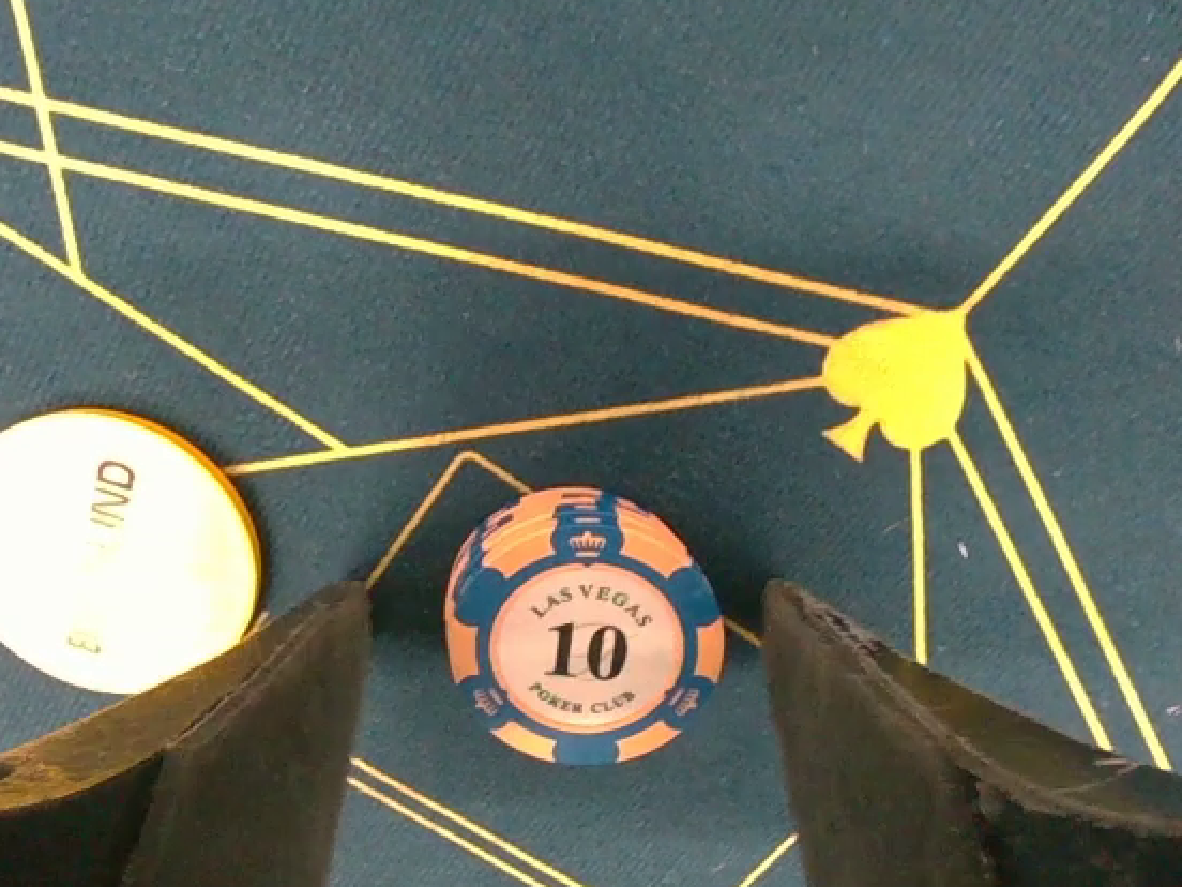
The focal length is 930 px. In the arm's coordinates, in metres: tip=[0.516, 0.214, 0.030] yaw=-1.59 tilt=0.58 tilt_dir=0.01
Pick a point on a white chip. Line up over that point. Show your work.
White chip: pixel (101, 532)
Spot straight below the gripper: (557, 655)
Gap right in the picture ~ -0.071 m
Gap up in the picture ~ 0.020 m
Picture right, in the arm's axes = (cos(yaw), sin(yaw)) = (cos(-1.59), sin(-1.59)) = (-0.019, -1.000)
Picture up, in the arm's axes = (-sin(yaw), cos(yaw)) = (1.000, -0.019)
Move = gap right * picture right + gap up * picture up = -0.071 * (-0.019, -1.000) + 0.020 * (1.000, -0.019) = (0.021, 0.071) m
New position = tip + move = (0.516, 0.214) + (0.021, 0.071) = (0.537, 0.285) m
Length of the move = sqrt(0.021**2 + 0.071**2) = 0.074 m
Already lined up (within 0.02 m)? 0.074 >= 0.02, so no
